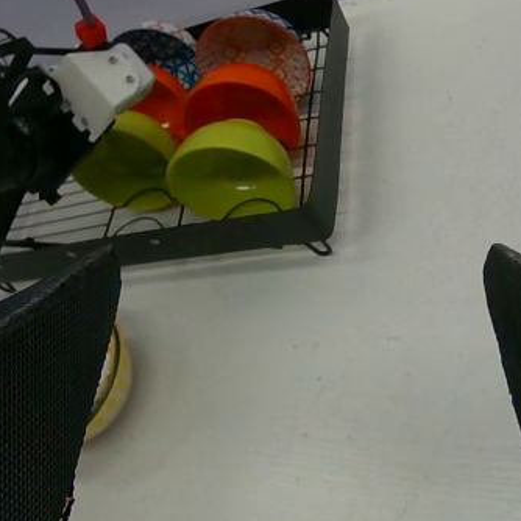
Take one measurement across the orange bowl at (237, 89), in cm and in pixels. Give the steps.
Physical span ≈ 9.6 cm
Edge pixels: (189, 94), (297, 109)
Apparent span = √((297 - 189)² + (109 - 94)²) = 109 px
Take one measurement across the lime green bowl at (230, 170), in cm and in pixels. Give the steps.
Physical span ≈ 10.7 cm
Edge pixels: (166, 177), (289, 161)
Apparent span = √((289 - 166)² + (177 - 161)²) = 124 px
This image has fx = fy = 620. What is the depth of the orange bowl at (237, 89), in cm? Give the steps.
Depth = focal length × physical span / apparent span = 620 × 9.6 / 109 = 54.6 cm
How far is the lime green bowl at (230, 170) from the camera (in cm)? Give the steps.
Depth = focal length × physical span / apparent span = 620 × 10.7 / 124 = 53.5 cm
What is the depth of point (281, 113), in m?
0.55
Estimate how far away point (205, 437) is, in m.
0.47
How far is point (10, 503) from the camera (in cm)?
9.3
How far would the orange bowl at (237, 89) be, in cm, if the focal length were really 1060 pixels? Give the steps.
Depth = focal length × physical span / apparent span = 1060 × 9.6 / 109 = 93.4 cm
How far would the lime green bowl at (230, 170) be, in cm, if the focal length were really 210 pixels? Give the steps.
Depth = focal length × physical span / apparent span = 210 × 10.7 / 124 = 18.1 cm
